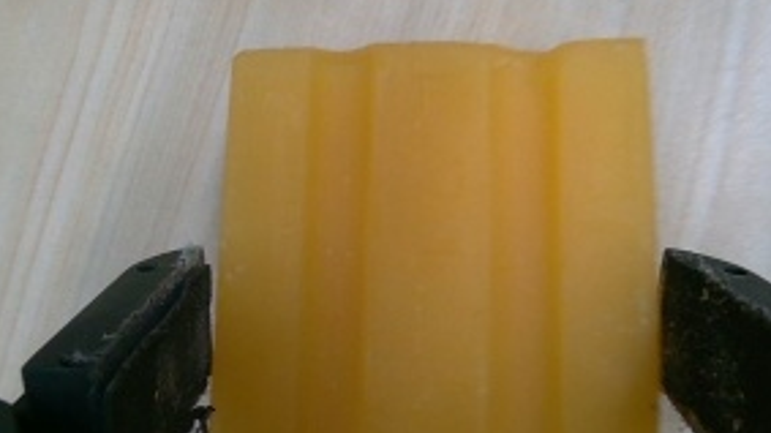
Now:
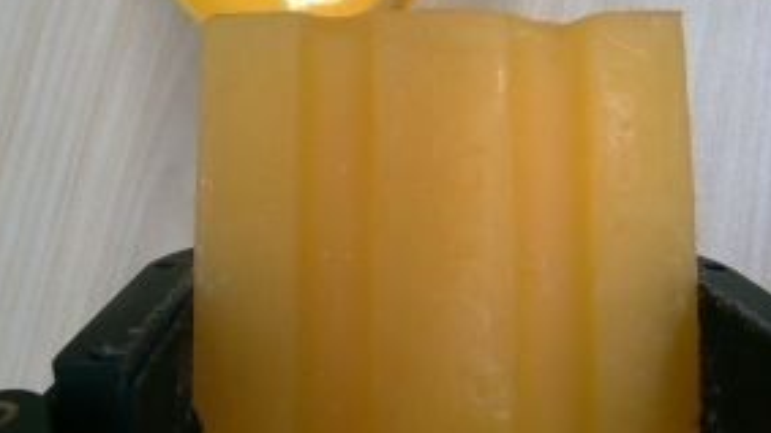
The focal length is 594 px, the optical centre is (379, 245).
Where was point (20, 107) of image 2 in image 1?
out of view
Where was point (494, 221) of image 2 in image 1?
moved
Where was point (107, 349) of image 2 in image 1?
on the gripper
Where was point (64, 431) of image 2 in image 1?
on the gripper
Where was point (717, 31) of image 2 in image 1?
out of view
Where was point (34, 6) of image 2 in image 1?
out of view
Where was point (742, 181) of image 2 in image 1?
out of view
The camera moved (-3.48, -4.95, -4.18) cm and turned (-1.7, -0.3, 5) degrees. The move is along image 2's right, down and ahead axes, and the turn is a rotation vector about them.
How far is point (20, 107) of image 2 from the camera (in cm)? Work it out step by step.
In image 1: out of view, so can't triangulate
Depth by eye ≈ 20.0 cm
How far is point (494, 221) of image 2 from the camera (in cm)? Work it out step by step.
In image 1: it moved, so can't triangulate
Depth by eye ≈ 7.5 cm
